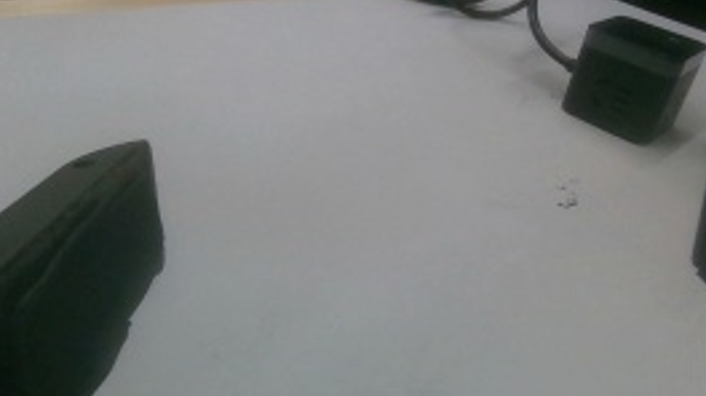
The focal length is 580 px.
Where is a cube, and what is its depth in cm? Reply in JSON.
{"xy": [635, 76], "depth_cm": 33.1}
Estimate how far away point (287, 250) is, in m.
0.220
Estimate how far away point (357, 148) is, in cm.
29.3
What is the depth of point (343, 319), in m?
0.195
